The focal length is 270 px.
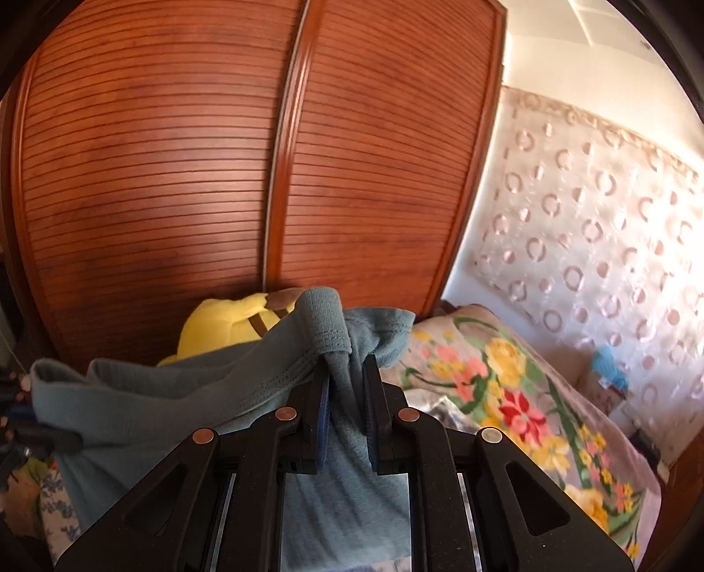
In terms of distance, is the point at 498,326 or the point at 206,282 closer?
the point at 206,282

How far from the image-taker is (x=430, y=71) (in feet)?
1.846

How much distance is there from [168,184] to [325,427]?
1.964 ft

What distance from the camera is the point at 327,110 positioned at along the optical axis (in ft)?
1.706

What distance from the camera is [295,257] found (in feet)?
2.257

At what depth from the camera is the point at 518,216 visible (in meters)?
1.525

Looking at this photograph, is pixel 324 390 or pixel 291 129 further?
pixel 291 129

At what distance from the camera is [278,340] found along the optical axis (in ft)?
0.430

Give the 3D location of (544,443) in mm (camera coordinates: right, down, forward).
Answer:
(640, 484, 585)

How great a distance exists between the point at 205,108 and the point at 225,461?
2.013 feet

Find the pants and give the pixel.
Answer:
(176, 396)

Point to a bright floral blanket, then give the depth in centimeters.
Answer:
(506, 396), 75.6 centimeters

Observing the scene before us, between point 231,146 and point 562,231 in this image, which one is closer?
point 231,146

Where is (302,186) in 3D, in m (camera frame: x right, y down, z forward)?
(-0.099, -0.246, 0.598)

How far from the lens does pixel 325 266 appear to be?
2.485 feet

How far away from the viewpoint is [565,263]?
1278 millimetres

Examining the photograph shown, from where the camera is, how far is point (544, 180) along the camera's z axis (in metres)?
1.296

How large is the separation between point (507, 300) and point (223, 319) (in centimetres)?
182.7

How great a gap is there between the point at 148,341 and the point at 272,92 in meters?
0.710
